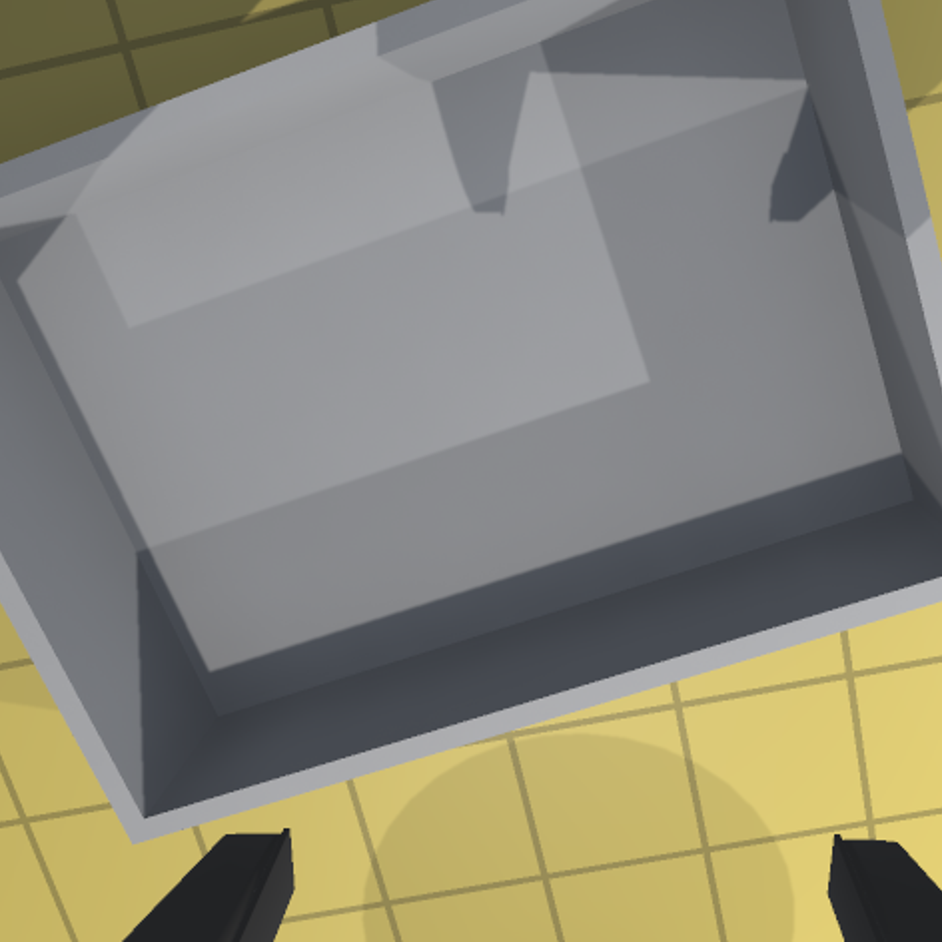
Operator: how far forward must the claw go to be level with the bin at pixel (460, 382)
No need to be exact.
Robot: 7 inches
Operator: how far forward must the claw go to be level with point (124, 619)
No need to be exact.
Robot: 6 inches
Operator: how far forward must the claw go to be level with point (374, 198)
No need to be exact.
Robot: 7 inches
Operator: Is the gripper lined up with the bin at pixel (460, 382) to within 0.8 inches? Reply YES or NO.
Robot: NO
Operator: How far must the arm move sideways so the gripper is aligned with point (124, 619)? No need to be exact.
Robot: Left by 5 inches
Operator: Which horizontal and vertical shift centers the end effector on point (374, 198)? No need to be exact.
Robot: Left by 2 inches, up by 3 inches
